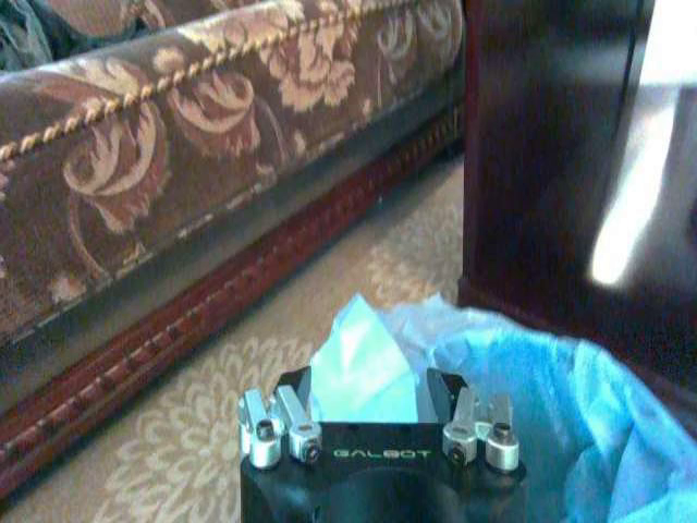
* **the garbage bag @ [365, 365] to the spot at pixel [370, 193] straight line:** 75.9 cm
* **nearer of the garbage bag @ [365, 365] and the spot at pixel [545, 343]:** the garbage bag @ [365, 365]
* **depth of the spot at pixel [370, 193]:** 96.5 cm
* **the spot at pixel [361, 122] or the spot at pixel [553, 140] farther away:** the spot at pixel [361, 122]
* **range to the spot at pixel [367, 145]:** 93.8 cm
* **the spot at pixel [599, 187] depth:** 48.8 cm
